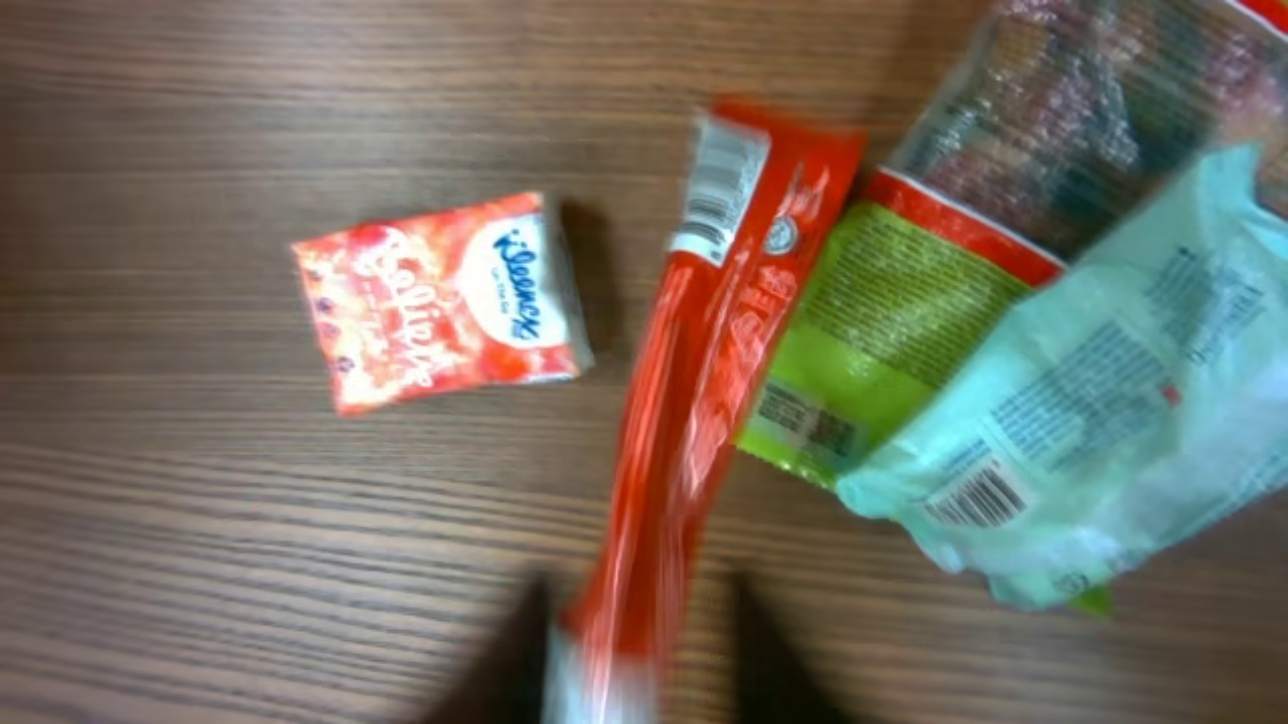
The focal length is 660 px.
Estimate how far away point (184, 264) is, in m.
0.214
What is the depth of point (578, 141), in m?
0.196
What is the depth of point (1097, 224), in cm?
17.0
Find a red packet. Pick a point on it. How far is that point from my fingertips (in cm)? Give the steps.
Where the fingertips would meet: at (638, 594), depth ≈ 9.5 cm
Red packet: at (439, 292), depth ≈ 17.5 cm
Forward = object depth − fingertip depth = 17.5 − 9.5 = 8.0 cm
Right of the fingertips ≈ -5.4 cm
Down from the fingertips ≈ -5.3 cm
Straight-line distance = √(forward² + right² + down²) = √(8.0² + (-5.4)² + (-5.3)²) = 11.0 cm
